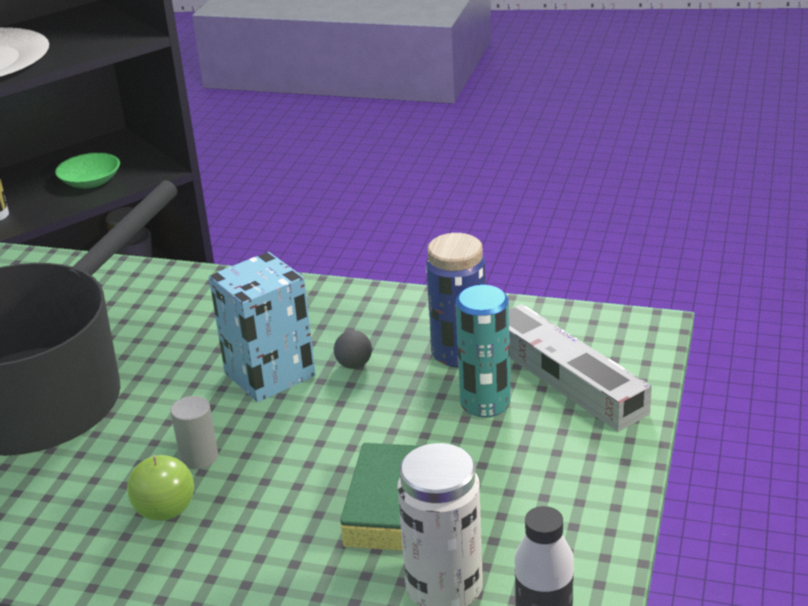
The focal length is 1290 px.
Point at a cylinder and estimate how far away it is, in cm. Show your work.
Location: (194, 432)
Edges: (188, 396), (200, 468)
Size in pixels = sqrt((200 - 188)^2 + (468 - 396)^2) = 73 px
True size: about 7.3 cm
Distance from the camera = focal length * true size / size in pixels = 1290 * 7.3 / 73 = 129.0 cm
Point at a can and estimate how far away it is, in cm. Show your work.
Location: (484, 350)
Edges: (481, 285), (485, 416)
Size in pixels = sqrt((485 - 481)^2 + (416 - 285)^2) = 131 px
True size: about 13.9 cm
Distance from the camera = focal length * true size / size in pixels = 1290 * 13.9 / 131 = 136.9 cm
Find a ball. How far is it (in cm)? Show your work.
Location: (353, 349)
Edges: (339, 335), (366, 362)
Size in pixels = sqrt((366 - 339)^2 + (362 - 335)^2) = 38 px
True size: about 4.1 cm
Distance from the camera = focal length * true size / size in pixels = 1290 * 4.1 / 38 = 139.2 cm
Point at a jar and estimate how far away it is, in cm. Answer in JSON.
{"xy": [446, 283], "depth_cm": 135.1}
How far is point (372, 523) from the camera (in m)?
1.164
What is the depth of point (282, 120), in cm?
400.9
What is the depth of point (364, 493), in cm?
119.9
